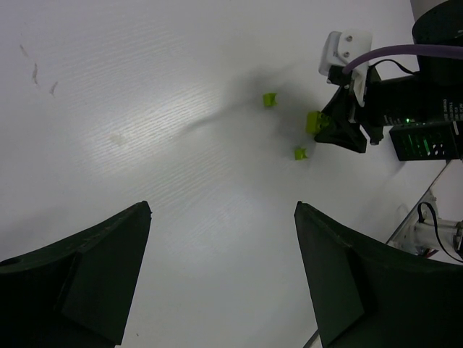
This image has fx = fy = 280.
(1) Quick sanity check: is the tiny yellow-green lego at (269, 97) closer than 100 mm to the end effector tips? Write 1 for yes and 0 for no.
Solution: 0
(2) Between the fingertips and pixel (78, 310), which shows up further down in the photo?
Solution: pixel (78, 310)
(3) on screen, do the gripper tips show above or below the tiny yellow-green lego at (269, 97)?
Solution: below
